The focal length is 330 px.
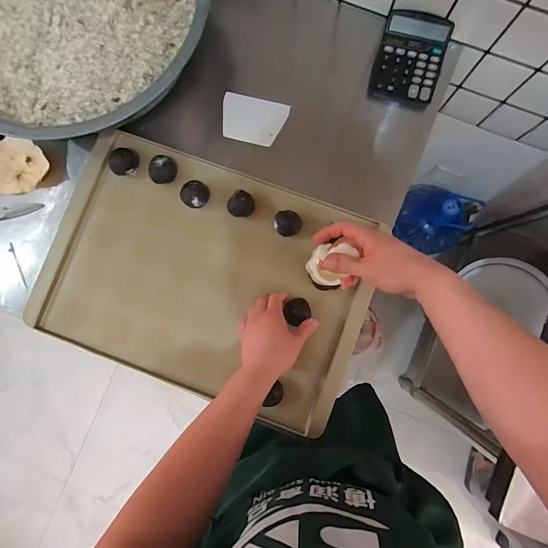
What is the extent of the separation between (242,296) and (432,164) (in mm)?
790

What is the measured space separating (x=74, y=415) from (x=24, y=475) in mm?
381

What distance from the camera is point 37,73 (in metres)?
0.548

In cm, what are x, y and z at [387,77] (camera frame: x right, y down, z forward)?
(20.7, -35.9, 59.8)

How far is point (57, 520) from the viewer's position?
4.662ft

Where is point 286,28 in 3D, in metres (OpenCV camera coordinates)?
(0.027, -0.519, 0.692)

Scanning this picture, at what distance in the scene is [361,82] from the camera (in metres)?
0.699

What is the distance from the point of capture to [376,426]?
0.656 meters

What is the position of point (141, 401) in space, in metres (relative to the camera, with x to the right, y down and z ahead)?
(-0.549, 0.530, 1.362)

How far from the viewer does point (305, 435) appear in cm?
55.7

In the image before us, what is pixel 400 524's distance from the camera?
0.320 meters

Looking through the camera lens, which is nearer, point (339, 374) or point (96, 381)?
point (339, 374)

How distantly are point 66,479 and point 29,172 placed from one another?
140.2 cm

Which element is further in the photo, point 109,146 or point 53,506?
point 53,506

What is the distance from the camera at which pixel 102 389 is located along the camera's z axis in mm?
1339

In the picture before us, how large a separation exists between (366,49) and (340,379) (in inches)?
25.59

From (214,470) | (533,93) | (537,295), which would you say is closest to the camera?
(214,470)

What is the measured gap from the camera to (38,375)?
51.41 inches

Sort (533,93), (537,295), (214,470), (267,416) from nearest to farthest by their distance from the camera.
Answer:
1. (214,470)
2. (267,416)
3. (533,93)
4. (537,295)

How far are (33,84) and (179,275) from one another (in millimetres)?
403

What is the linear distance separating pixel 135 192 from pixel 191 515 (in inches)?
19.46

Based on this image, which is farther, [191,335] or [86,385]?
[86,385]

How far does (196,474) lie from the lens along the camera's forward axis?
347mm
